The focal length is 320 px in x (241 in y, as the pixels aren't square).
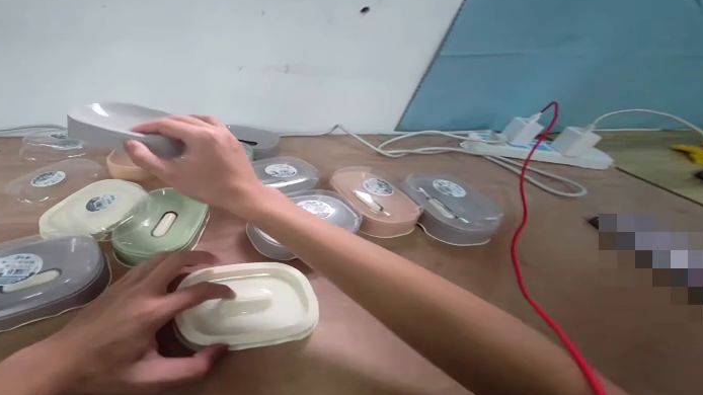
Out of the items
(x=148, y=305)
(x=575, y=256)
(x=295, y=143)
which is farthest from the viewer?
(x=295, y=143)

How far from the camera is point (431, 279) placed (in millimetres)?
263

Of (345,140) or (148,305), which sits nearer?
(148,305)

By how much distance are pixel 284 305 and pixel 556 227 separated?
1.398ft

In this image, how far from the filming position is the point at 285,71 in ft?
1.71

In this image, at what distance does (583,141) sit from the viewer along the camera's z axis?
29.69 inches

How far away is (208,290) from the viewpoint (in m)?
0.27

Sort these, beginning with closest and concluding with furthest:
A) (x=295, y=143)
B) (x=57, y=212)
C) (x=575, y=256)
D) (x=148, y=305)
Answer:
(x=148, y=305) < (x=57, y=212) < (x=575, y=256) < (x=295, y=143)

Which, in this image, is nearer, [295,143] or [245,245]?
[245,245]

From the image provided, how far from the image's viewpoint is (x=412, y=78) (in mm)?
641

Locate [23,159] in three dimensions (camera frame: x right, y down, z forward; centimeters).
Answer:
(-51.1, -6.8, 37.4)

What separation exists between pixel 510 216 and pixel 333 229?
349mm

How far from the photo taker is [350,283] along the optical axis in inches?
10.45

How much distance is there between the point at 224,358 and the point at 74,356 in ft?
0.37

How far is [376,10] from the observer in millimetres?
498

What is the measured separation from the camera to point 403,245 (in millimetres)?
457

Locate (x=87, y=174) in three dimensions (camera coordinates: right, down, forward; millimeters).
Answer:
(-386, -36, 388)

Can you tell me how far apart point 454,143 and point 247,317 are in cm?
63.0

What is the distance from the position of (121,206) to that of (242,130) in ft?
0.96

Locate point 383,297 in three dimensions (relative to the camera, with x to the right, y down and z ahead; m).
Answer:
(0.016, 0.089, 0.261)

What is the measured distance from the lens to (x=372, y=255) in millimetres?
264

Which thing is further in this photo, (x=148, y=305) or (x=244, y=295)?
(x=244, y=295)

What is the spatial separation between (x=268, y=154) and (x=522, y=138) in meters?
0.49
